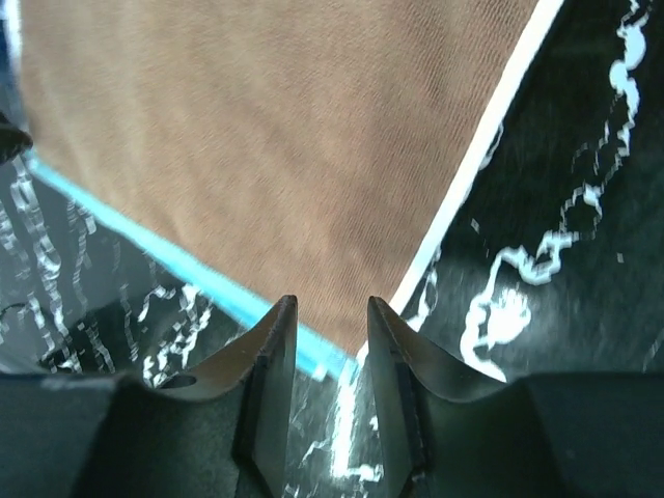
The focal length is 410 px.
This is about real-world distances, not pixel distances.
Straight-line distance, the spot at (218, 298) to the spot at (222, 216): 0.05 m.
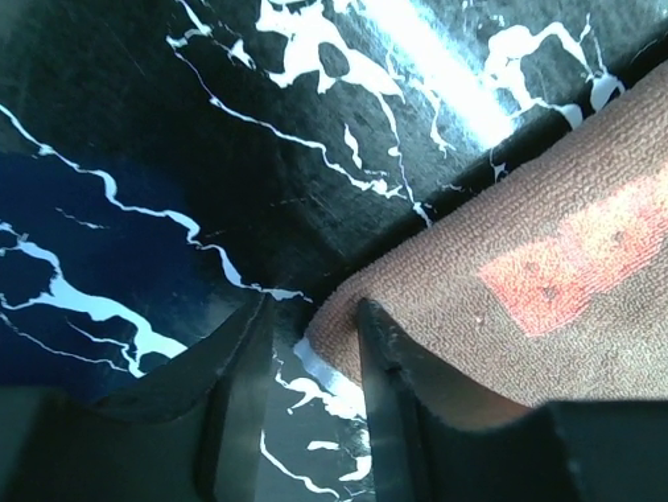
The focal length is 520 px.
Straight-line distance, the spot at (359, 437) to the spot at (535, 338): 0.07 m.
